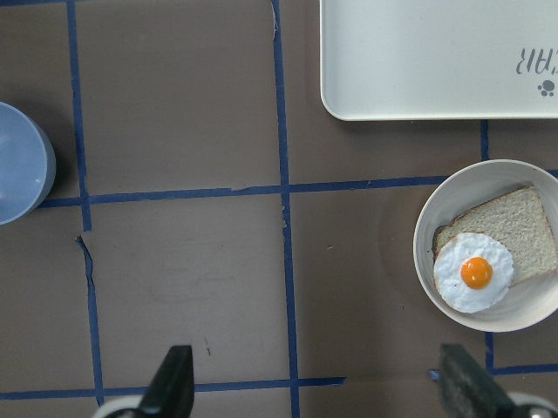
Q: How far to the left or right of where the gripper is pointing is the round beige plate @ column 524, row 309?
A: 27.4 centimetres to the right, more or less.
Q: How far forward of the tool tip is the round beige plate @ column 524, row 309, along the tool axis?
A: Around 31.2 centimetres forward.
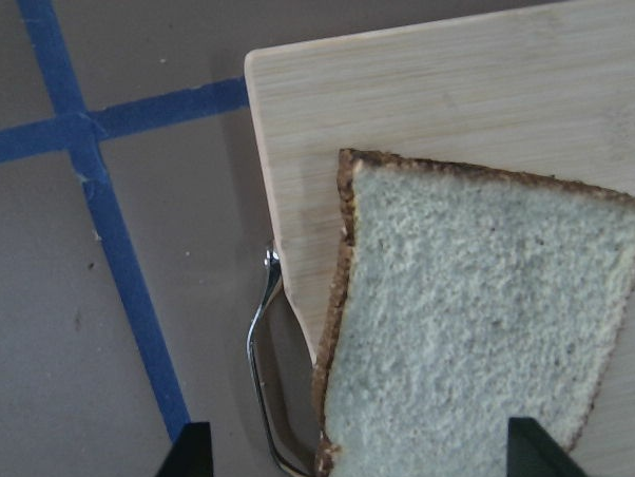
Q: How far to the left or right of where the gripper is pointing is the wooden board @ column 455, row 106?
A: 3.3 centimetres to the right, more or less.
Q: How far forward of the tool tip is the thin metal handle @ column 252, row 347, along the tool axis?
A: Around 3.2 centimetres forward.
